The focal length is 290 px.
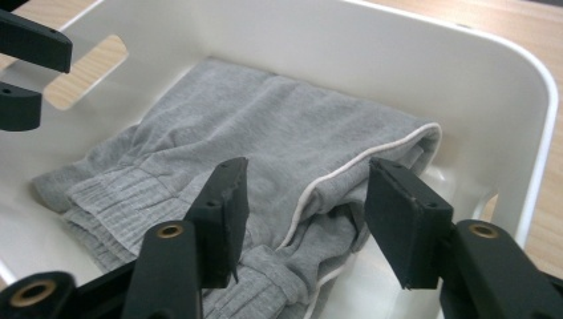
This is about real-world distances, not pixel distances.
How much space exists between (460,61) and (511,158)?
6.1 centimetres

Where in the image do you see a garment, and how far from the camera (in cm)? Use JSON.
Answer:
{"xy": [266, 133], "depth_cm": 20.6}

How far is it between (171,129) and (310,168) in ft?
0.393

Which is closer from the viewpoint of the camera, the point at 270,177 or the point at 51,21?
the point at 270,177

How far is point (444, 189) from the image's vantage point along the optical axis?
0.197 m

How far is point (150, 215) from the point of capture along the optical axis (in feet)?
0.564

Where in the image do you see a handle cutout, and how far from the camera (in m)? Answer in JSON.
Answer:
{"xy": [85, 73], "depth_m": 0.312}

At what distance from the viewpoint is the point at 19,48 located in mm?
168

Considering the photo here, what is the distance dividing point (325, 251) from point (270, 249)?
27 mm

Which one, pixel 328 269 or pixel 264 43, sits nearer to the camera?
pixel 328 269

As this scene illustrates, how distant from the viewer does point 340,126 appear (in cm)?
18.6

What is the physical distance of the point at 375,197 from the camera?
94mm

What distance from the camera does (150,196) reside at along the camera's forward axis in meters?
0.181

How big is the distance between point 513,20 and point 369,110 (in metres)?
0.211

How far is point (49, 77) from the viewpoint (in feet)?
0.653

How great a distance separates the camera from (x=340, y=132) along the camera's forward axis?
0.602 feet

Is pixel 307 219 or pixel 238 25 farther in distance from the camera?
pixel 238 25

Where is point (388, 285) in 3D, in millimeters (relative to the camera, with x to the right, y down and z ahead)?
(65, 77, 175)

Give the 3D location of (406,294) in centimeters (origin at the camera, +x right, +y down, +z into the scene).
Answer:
(7.5, 8.0, 17.0)
